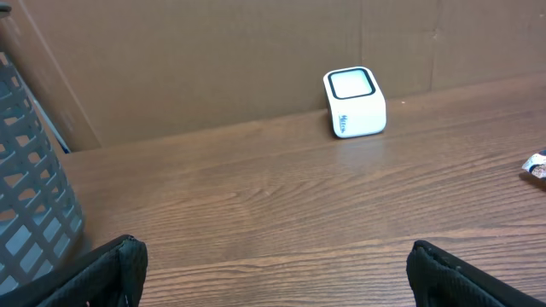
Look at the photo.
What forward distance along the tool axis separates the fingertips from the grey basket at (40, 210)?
15.5 cm

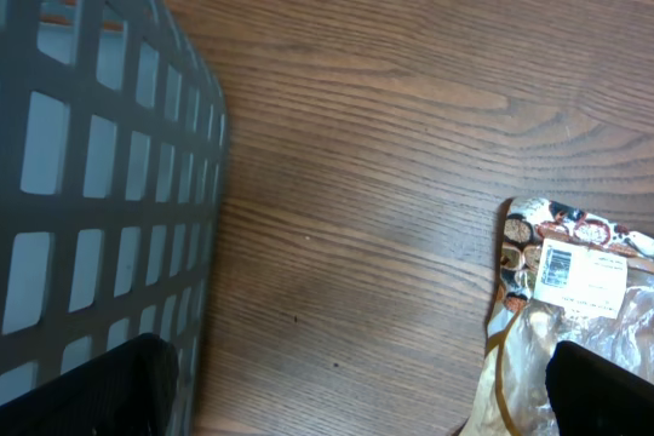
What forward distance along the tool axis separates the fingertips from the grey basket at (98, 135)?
6.1 cm

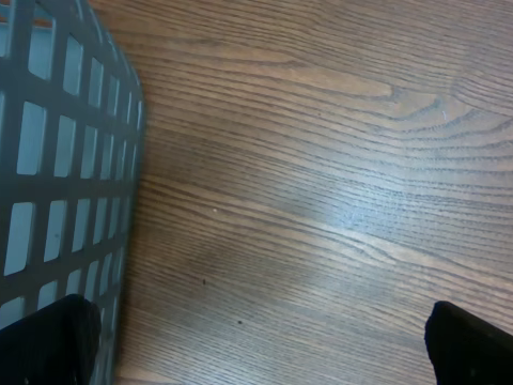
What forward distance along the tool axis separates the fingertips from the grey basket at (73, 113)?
8.6 cm

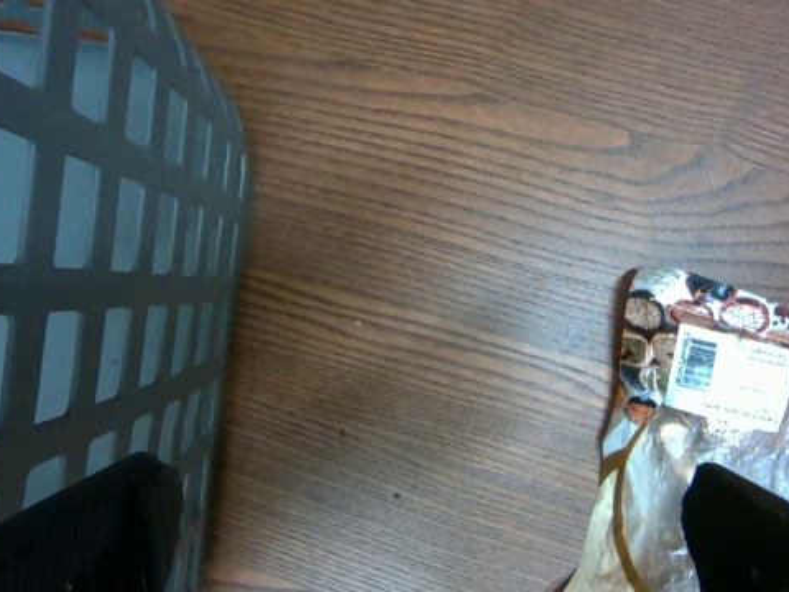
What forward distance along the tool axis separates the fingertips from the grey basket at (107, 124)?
7.7 cm

